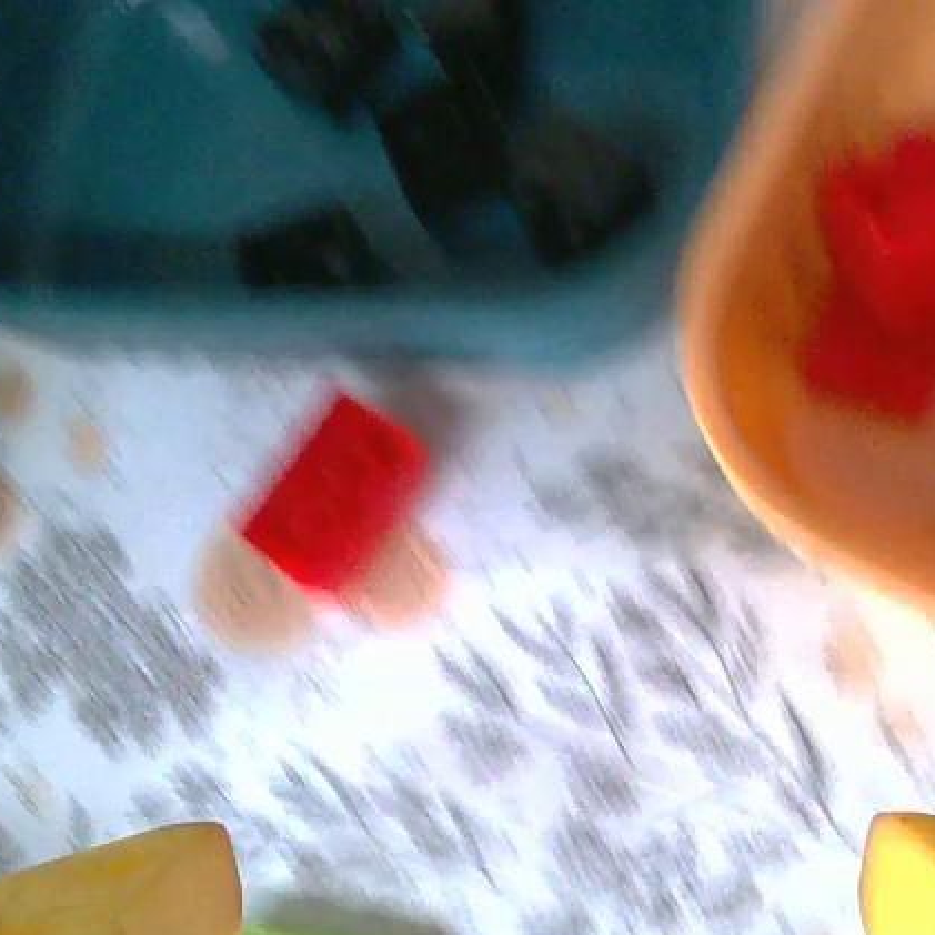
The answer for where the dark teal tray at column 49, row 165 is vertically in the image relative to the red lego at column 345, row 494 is up.
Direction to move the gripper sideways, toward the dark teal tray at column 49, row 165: left.
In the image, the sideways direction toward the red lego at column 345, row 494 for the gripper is left.
